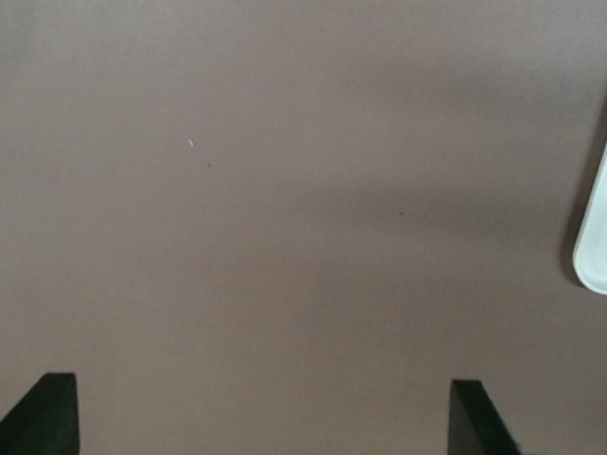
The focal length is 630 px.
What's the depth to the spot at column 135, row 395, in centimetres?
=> 57.1
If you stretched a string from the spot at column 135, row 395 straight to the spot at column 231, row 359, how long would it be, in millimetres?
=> 92
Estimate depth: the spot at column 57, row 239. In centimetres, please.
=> 52.3
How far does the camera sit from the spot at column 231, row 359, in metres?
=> 0.562
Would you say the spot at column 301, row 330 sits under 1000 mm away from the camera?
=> yes
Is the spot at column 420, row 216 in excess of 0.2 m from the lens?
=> yes
